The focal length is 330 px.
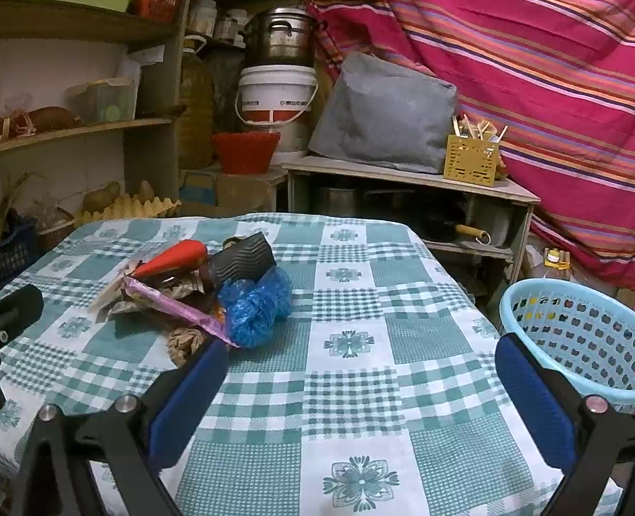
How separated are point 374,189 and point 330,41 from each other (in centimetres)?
69.1

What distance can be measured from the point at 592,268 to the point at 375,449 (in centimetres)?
151.7

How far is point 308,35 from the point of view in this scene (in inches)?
39.18

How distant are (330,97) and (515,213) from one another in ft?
2.412

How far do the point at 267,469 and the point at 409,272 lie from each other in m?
0.340

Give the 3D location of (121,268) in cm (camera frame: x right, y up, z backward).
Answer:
(-31.0, -2.0, -44.3)

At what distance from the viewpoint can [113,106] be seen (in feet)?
2.264

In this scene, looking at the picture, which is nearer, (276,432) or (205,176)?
(276,432)

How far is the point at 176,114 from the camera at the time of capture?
0.857m

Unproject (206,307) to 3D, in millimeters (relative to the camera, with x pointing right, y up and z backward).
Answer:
(-114, -51, -316)

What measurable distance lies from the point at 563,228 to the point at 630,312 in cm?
100.1

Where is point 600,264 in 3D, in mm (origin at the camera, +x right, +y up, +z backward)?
(1290, -50, -1070)

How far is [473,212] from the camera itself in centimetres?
98.6

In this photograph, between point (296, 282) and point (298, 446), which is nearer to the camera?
point (298, 446)

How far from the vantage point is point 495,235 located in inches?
35.45

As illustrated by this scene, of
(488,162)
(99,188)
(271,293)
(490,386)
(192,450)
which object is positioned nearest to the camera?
(192,450)

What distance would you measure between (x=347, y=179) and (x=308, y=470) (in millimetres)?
987

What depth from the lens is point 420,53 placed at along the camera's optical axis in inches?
40.59

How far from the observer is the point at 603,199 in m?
0.956

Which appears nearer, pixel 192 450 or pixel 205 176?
pixel 192 450

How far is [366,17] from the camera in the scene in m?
1.016

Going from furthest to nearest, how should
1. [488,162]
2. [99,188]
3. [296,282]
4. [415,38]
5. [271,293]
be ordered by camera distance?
[415,38] > [99,188] > [488,162] > [296,282] > [271,293]

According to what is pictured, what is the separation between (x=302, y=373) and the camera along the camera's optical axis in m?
0.273
